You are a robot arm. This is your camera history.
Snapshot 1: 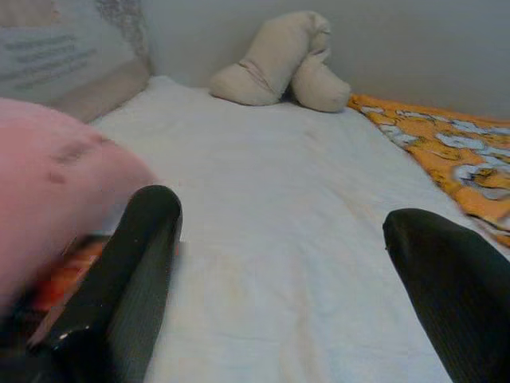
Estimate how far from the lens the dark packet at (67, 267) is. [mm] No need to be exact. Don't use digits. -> three hundred twenty millimetres
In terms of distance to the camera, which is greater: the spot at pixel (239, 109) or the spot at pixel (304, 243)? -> the spot at pixel (239, 109)
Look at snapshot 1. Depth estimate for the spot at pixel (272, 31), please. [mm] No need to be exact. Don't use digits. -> one thousand eighty-three millimetres
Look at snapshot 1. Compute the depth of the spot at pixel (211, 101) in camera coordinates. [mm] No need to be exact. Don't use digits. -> one thousand forty-seven millimetres
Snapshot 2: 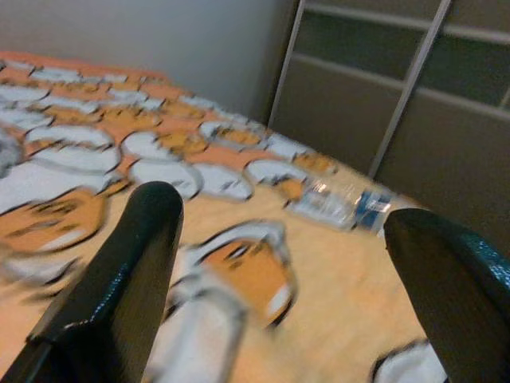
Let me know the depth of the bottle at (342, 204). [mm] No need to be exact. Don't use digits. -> six hundred seven millimetres
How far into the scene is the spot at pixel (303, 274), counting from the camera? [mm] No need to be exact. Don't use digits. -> four hundred three millimetres
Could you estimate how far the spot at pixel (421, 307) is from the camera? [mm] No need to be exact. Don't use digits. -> eighty-five millimetres
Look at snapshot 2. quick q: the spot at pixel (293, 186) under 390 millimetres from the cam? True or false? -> false
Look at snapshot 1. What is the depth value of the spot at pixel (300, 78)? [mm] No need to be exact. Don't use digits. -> one thousand one hundred twelve millimetres
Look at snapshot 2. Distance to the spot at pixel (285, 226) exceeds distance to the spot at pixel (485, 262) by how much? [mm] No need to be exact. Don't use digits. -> four hundred twenty millimetres
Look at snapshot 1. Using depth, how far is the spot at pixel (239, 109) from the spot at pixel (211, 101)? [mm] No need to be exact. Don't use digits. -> one hundred ten millimetres
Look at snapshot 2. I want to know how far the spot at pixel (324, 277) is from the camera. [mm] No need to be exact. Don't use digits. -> four hundred seven millimetres
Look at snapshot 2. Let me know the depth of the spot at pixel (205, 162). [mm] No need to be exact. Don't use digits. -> six hundred thirty-five millimetres
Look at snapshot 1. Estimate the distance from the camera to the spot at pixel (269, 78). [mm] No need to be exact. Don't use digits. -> one thousand eighty-nine millimetres
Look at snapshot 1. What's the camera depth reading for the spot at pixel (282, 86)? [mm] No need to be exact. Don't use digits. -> one thousand one hundred twenty-three millimetres
